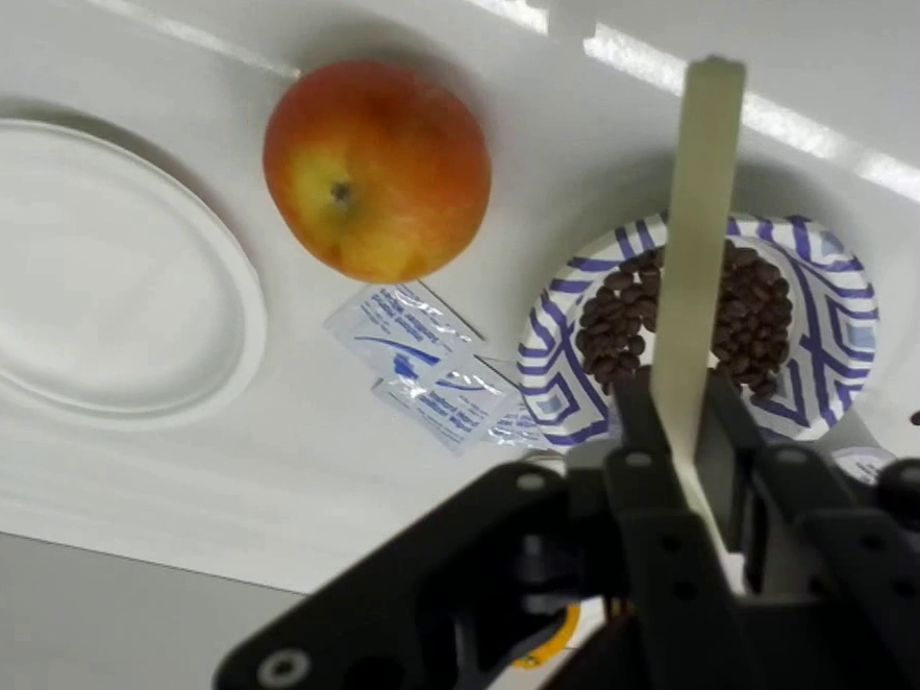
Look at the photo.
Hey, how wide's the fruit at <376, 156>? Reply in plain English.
Side to side, the width of the fruit at <376, 156> is about 7.6cm.
